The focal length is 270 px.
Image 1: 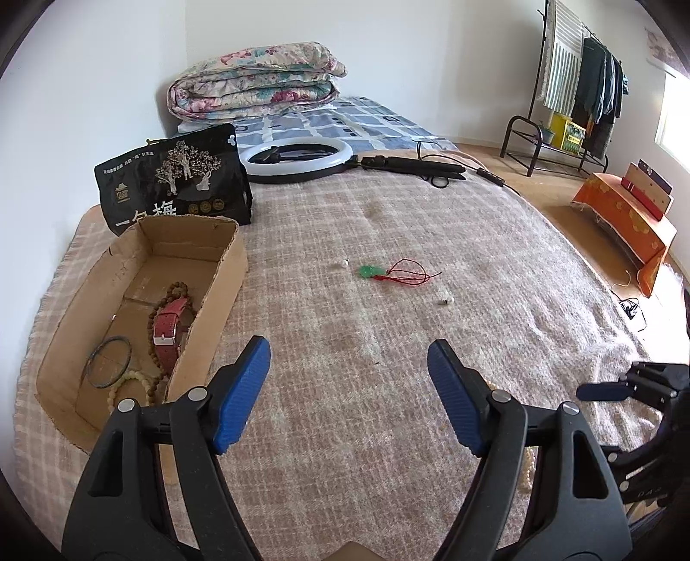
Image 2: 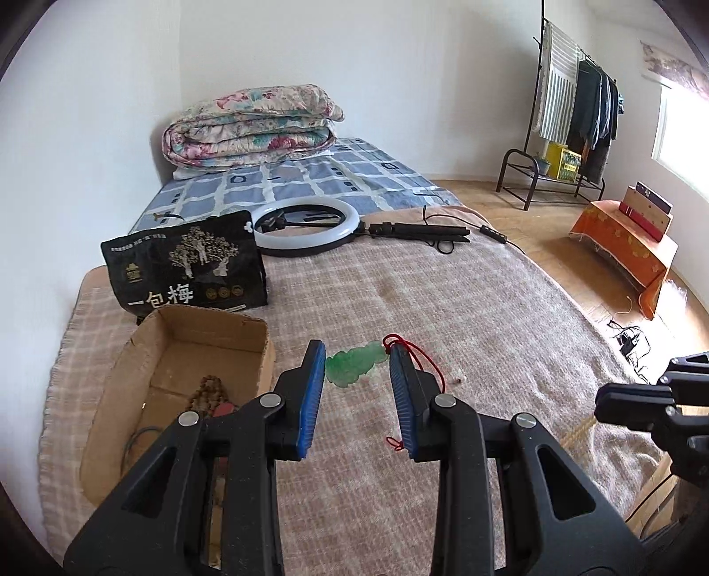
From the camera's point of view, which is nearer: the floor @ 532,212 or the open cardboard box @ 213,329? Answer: the open cardboard box
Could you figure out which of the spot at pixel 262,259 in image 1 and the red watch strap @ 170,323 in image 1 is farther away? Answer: the spot at pixel 262,259 in image 1
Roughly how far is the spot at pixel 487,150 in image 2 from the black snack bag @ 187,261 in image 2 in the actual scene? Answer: 222.5 centimeters
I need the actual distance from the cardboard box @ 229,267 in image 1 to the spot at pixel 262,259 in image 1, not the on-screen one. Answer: 7.7 centimeters
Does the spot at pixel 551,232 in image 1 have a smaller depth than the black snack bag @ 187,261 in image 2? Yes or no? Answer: no
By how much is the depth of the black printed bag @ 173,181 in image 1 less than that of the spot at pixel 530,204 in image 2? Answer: 143.4 centimeters
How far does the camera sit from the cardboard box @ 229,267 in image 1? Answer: 23.3 centimeters
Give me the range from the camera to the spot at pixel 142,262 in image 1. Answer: 28.0 centimeters
